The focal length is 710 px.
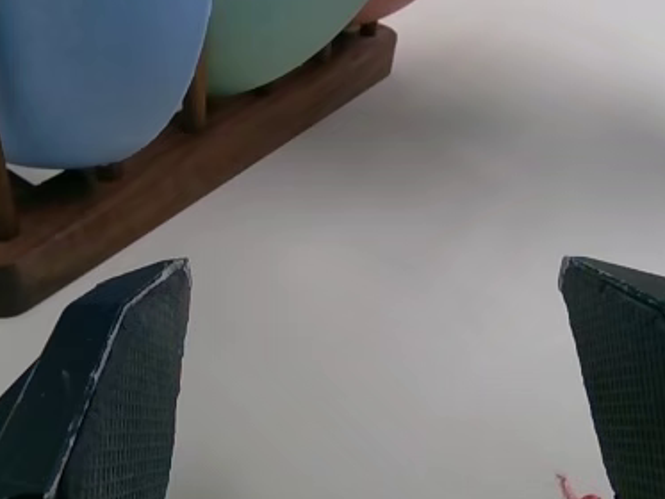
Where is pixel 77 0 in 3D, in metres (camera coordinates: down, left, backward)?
(-0.047, 0.049, -0.131)

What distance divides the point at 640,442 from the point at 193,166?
17.5 cm

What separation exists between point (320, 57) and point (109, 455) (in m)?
0.24

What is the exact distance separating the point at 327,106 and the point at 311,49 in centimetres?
6.3

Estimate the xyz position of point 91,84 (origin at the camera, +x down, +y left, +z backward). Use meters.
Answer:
(-0.036, 0.052, -0.149)

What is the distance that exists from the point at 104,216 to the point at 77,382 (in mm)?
143

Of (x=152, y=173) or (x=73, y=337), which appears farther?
(x=152, y=173)

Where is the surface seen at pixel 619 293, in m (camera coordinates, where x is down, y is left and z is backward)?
(0.005, -0.035, -0.087)

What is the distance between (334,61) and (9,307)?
163mm

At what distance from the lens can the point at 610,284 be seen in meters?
0.09

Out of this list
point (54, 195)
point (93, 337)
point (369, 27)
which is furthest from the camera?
point (369, 27)

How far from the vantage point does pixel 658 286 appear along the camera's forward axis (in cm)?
8.5

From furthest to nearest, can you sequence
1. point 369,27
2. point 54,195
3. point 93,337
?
1. point 369,27
2. point 54,195
3. point 93,337

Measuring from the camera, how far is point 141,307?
8.2 cm

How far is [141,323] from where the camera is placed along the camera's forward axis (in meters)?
0.08

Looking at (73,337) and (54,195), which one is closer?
(73,337)

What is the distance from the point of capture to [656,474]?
0.256ft

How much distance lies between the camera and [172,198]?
228 mm

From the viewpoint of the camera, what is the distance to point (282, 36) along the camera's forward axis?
0.22 meters

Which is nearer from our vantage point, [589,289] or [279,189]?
[589,289]

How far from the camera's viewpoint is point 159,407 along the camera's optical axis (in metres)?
0.09

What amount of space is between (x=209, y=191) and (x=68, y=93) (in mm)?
96

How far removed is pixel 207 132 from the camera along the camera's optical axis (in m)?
0.23
